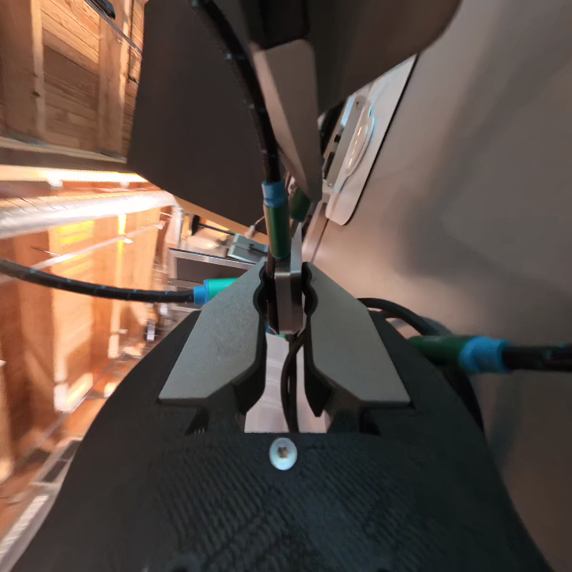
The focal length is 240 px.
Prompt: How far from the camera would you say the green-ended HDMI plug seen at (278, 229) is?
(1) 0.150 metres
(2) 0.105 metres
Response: 2

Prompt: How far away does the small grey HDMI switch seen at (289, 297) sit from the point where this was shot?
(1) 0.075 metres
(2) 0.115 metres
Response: 2

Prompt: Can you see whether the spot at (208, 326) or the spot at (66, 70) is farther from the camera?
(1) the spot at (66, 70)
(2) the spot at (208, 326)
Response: 1

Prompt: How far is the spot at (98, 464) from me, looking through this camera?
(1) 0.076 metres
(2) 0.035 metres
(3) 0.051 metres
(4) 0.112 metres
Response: 3

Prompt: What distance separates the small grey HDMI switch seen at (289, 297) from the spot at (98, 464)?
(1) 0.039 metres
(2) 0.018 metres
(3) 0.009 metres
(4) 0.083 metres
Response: 4

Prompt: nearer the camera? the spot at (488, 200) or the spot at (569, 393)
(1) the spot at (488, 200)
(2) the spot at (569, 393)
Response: 2

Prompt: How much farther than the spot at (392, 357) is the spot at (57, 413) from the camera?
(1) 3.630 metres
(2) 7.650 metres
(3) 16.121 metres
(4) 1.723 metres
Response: 1

